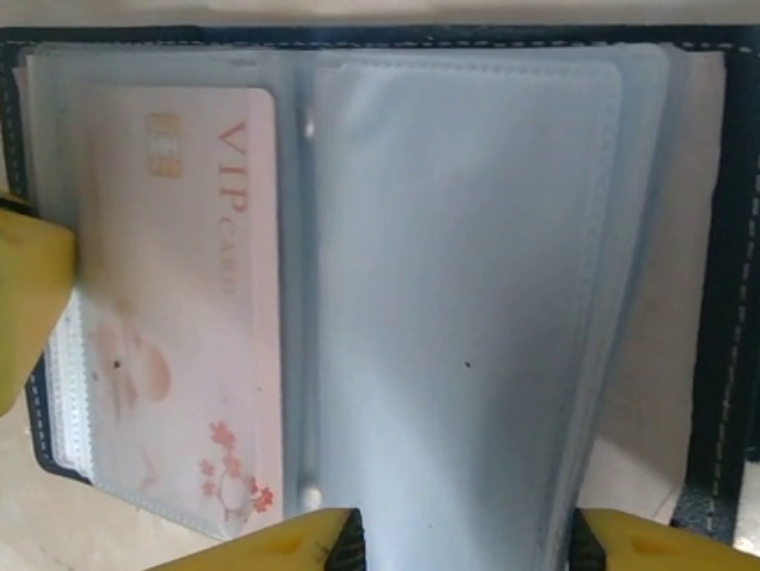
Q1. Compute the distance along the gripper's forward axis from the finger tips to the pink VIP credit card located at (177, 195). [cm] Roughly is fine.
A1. 5

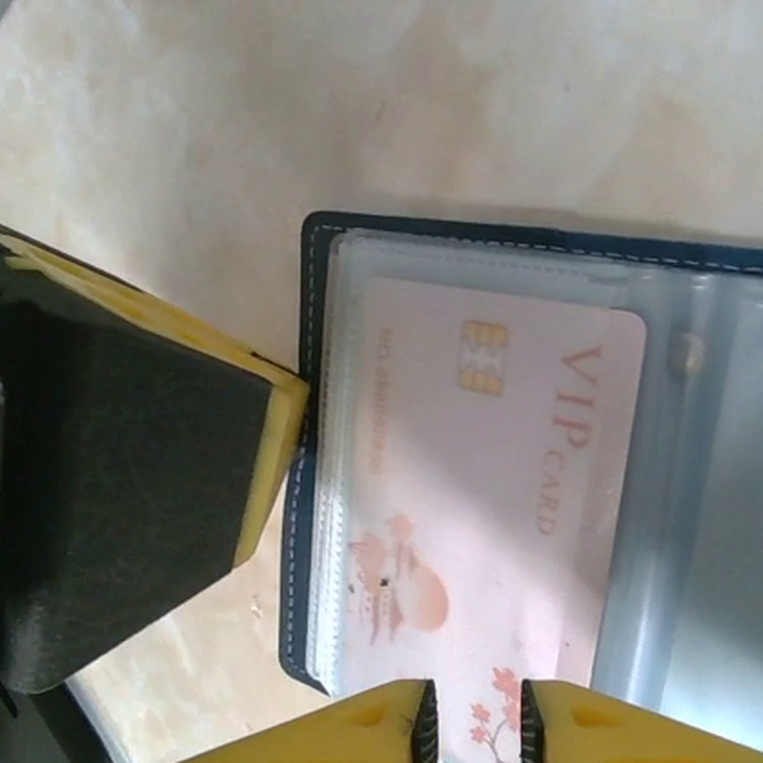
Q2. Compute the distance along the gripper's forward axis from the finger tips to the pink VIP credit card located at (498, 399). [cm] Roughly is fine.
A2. 5

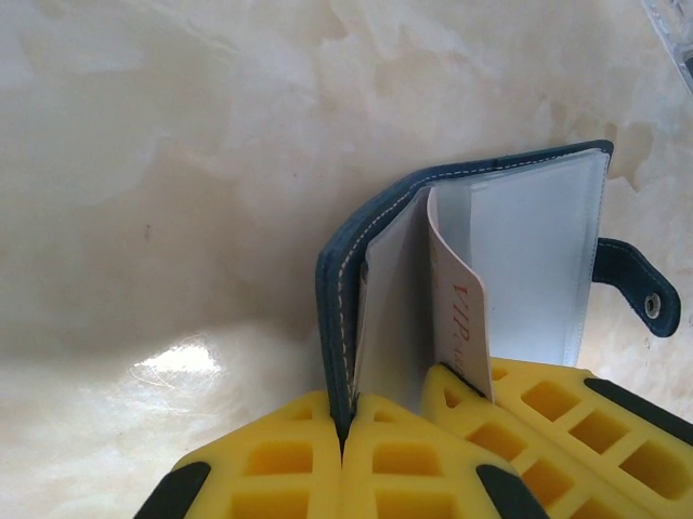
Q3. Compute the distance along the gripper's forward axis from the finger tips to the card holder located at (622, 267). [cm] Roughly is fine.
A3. 8

